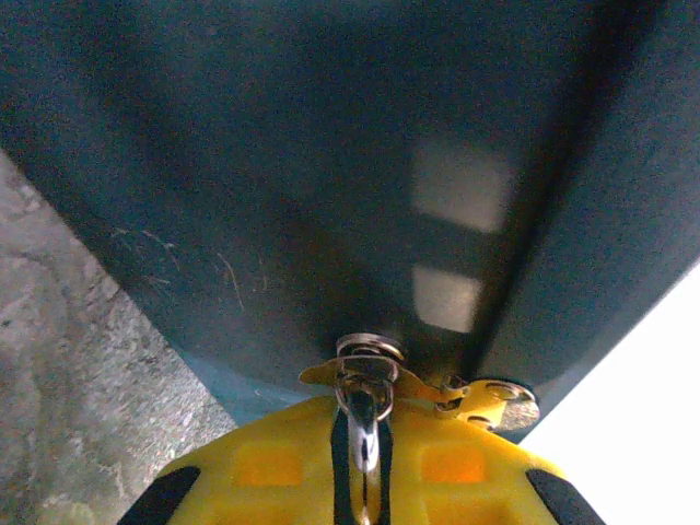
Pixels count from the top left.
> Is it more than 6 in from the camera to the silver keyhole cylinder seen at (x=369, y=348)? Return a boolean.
False
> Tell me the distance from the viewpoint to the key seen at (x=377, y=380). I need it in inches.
2.7 in.
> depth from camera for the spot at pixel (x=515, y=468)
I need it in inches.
2.5 in.
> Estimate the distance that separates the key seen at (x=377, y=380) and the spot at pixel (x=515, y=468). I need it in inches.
0.9 in.
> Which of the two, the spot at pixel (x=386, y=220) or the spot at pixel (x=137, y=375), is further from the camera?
The spot at pixel (x=137, y=375).
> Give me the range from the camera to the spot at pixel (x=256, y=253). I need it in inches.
2.3 in.
